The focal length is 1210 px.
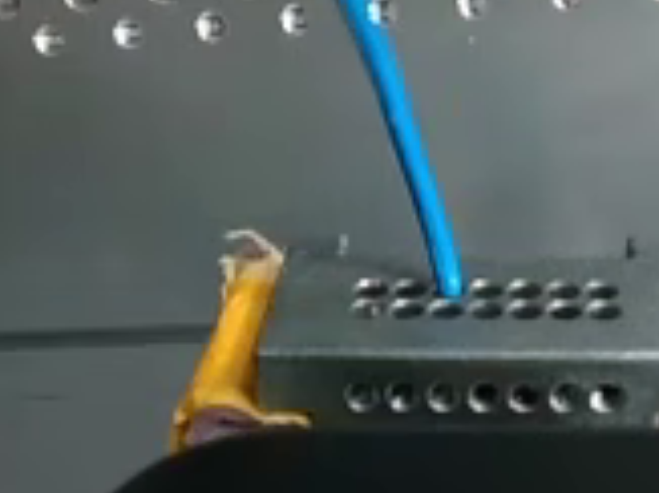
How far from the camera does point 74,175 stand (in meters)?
0.29

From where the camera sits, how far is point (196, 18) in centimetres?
27.7

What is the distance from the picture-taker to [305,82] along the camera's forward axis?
0.888 feet

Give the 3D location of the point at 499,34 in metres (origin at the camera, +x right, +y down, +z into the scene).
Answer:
(0.036, -0.045, 0.254)

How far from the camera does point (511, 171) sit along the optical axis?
10.15 inches

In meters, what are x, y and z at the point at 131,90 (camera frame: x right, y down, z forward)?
(-0.044, -0.035, 0.286)

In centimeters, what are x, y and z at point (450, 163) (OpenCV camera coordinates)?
(2.6, -1.8, 26.2)

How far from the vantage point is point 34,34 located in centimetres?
29.2

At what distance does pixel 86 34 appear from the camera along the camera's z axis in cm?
28.7

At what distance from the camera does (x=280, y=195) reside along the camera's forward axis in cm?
27.8

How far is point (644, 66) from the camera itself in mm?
244

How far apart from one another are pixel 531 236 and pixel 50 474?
0.14 m

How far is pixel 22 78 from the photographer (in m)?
0.29
